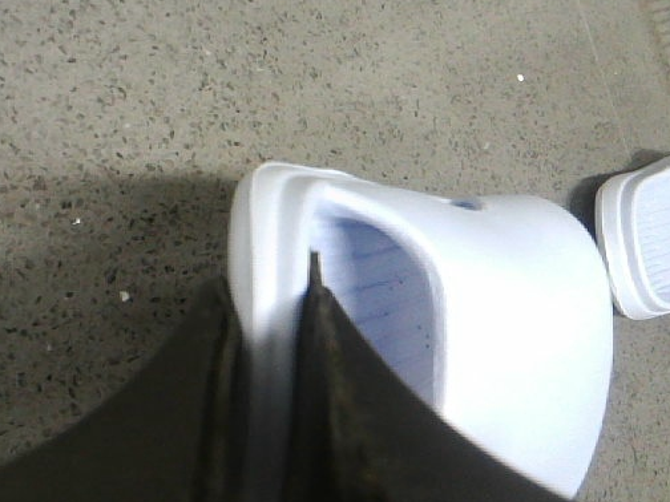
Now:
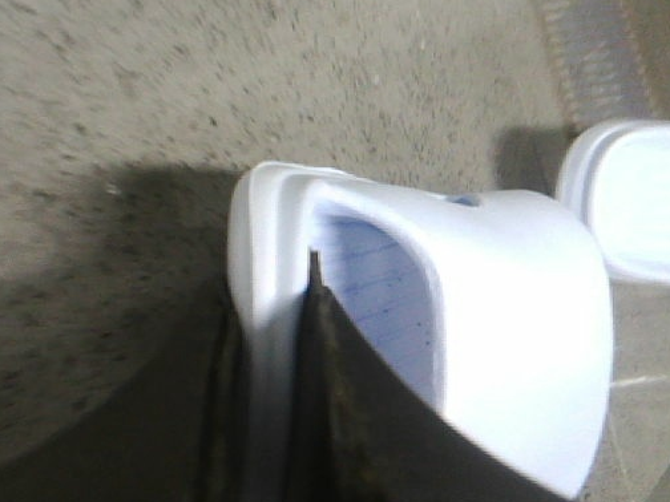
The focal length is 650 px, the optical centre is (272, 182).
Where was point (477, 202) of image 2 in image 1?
moved
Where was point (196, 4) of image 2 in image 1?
[345, 114]
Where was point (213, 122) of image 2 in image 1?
hidden
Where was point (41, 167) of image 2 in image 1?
hidden
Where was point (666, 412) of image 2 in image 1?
out of view
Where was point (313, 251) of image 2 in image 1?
moved
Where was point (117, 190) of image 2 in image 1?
hidden
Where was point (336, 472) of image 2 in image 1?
on the gripper
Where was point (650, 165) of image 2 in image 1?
out of view
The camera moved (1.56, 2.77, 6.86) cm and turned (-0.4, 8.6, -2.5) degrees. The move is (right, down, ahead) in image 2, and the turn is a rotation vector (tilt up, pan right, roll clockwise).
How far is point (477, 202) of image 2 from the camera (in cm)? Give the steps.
In image 1: it moved, so can't triangulate
Depth by eye ~ 19.5 cm
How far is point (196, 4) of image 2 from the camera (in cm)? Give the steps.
In image 1: (345, 114)
Lens distortion: small
Without the rotation = (345, 114) rotated by (0.4, -8.6, 2.5) degrees = (250, 111)
Parallax in y = 111 - 4 = 107 px
Pixels from centre = 111 - 182 = -71 px
Depth = (focal length * move down - pixels from centre * move ahead) / parallax = (650 * 2.77 - (-71) * 6.86) / 107 = (1800.5 - (-487.06)) / 107 = 2287.56 / 107 = 21.4 cm
